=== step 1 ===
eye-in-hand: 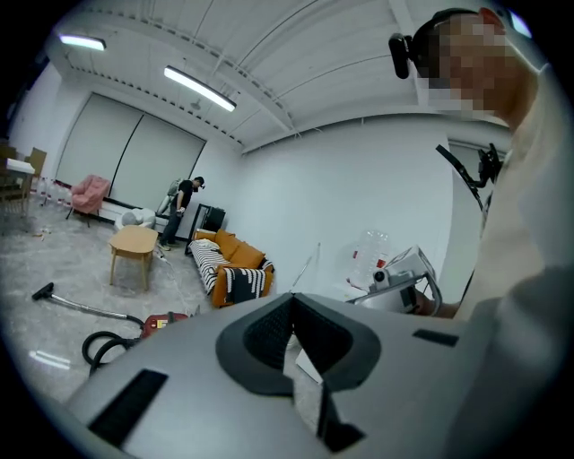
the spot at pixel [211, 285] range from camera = 1.23 meters
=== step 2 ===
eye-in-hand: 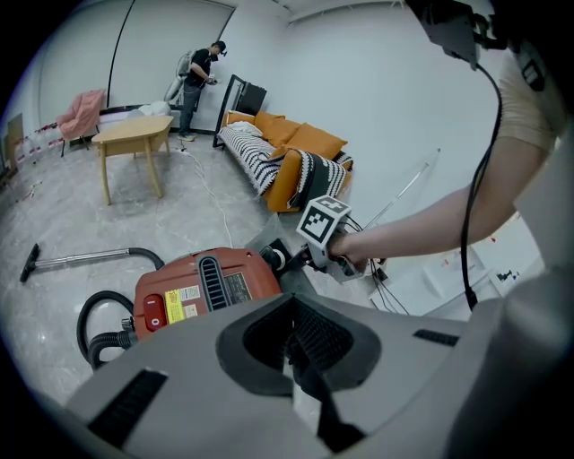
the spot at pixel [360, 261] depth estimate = 0.24 meters
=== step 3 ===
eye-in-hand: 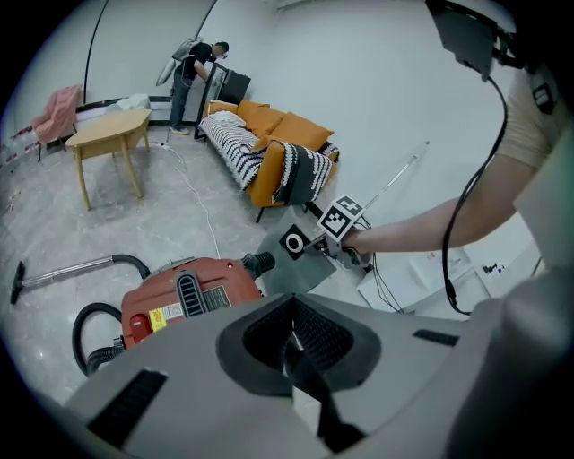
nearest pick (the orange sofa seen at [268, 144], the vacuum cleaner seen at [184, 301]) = the vacuum cleaner
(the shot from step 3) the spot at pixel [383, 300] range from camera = 0.79 meters
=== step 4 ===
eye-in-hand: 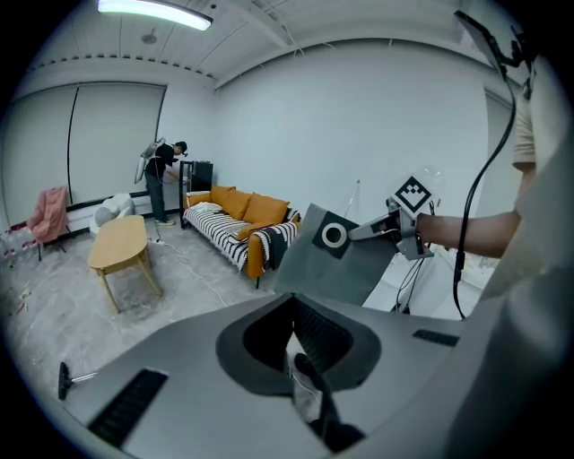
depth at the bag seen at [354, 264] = 0.28 meters
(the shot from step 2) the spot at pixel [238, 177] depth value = 1.32 meters
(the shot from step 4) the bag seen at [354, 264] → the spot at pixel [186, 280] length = 1.40 meters
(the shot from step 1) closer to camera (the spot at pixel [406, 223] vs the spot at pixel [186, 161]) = the spot at pixel [406, 223]
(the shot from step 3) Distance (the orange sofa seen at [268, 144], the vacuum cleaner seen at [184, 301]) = 0.75 meters
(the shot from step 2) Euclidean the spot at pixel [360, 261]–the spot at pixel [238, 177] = 1.41 meters
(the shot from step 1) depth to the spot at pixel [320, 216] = 1.47 meters
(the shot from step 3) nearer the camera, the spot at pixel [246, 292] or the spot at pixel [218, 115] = the spot at pixel [246, 292]
